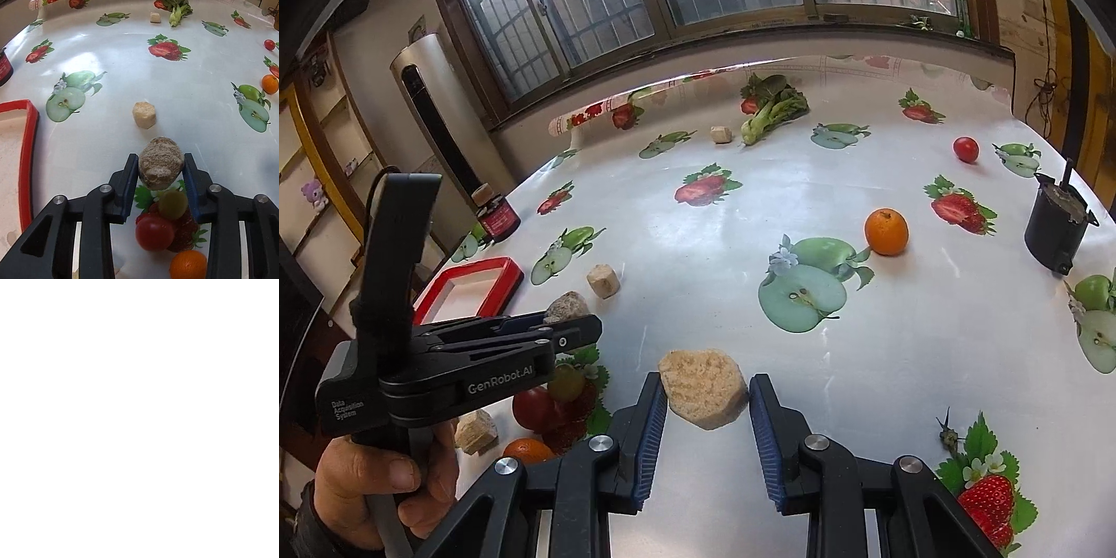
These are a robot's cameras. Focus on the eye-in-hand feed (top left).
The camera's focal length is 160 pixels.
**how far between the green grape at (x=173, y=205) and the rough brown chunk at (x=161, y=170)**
Somewhere around 0.040 m.

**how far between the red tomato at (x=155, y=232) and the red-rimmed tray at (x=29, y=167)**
Somewhere around 0.138 m.

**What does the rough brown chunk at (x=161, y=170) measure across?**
0.031 m wide.

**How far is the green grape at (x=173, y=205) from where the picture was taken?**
The camera is 0.116 m from the green grape at (x=173, y=205).

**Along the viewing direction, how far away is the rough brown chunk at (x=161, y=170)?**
Close to 0.103 m.

